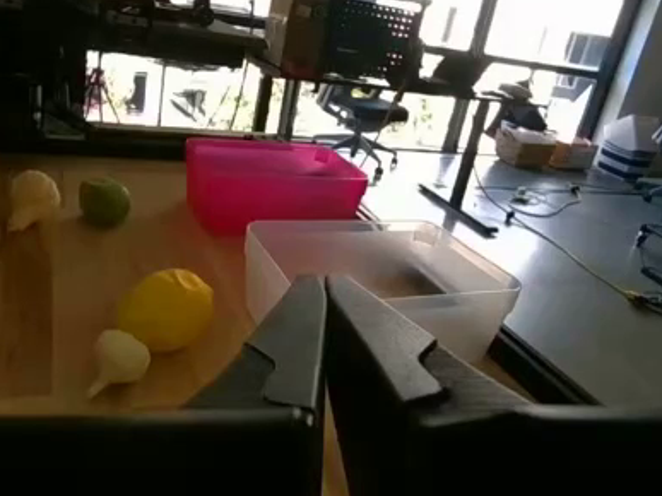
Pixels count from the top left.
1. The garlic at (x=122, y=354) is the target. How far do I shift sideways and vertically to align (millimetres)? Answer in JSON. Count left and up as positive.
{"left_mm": 104, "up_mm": -144}
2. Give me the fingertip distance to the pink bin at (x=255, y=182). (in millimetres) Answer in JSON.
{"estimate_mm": 444}
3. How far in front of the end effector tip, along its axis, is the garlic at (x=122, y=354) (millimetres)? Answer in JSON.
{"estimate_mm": 181}
